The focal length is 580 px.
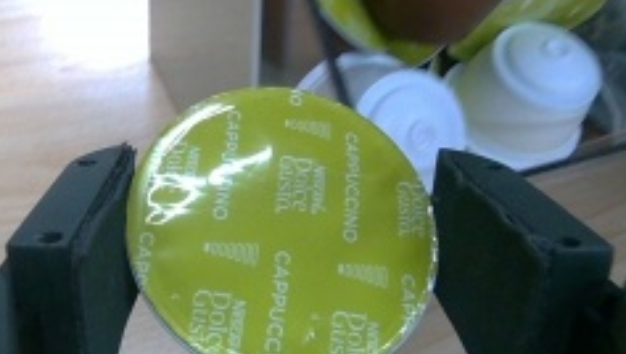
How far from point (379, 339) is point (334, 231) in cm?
1.8

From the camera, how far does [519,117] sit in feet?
0.66

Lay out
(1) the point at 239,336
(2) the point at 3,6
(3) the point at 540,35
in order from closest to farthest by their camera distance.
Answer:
(1) the point at 239,336 < (3) the point at 540,35 < (2) the point at 3,6

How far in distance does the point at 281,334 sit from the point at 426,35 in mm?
125

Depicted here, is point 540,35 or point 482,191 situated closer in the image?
point 482,191

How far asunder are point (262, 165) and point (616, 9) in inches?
7.53

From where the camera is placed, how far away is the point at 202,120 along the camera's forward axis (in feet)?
0.32

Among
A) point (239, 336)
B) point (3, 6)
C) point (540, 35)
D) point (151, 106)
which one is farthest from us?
point (3, 6)

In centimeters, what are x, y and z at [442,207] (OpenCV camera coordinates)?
(2.3, 0.6, 10.5)

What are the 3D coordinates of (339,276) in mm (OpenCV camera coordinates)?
(4, 16, 92)

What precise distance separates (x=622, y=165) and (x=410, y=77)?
0.18m

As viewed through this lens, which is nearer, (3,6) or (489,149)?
(489,149)

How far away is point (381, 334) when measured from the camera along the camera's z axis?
0.09 m

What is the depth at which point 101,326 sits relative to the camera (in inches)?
3.08

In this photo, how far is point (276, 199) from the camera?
9.5cm

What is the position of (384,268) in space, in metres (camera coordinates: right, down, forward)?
(0.011, 0.015, 0.095)

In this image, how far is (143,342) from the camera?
0.18m

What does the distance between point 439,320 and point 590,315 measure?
0.448 feet

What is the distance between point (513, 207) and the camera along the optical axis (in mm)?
88

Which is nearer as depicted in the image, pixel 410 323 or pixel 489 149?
pixel 410 323

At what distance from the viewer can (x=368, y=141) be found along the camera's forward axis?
0.10m

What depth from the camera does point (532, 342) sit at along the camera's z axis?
0.264ft

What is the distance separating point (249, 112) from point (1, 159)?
162 mm
